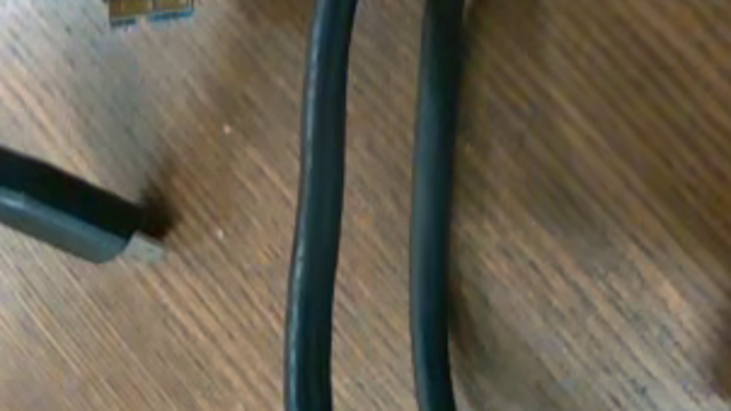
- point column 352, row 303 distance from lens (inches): 5
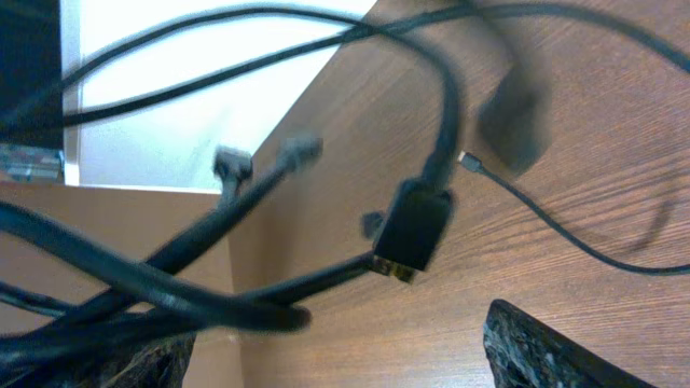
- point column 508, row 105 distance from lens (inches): 14
